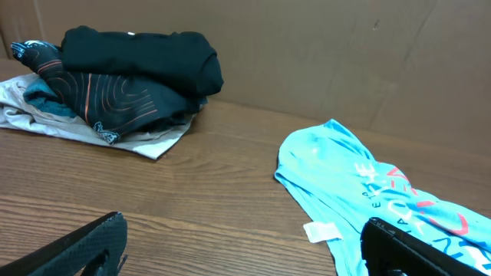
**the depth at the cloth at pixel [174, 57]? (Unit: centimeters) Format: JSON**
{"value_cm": 39}

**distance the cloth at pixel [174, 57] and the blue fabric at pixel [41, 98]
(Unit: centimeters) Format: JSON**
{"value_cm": 19}

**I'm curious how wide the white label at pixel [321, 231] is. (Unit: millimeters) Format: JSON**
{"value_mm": 25}

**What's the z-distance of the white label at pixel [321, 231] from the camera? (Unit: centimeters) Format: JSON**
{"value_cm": 32}

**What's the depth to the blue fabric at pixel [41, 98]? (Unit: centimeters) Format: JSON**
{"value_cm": 35}

